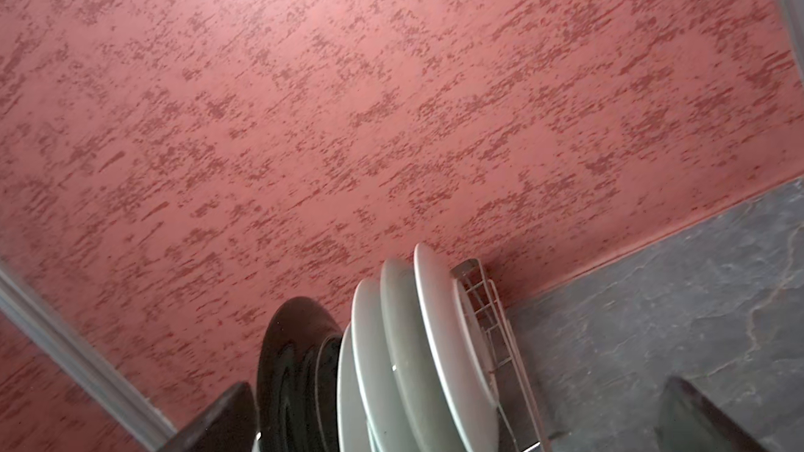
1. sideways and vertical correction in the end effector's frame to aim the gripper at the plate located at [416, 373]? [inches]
0.9 left, then 7.0 down
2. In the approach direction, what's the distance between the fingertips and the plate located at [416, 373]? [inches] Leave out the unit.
5.9
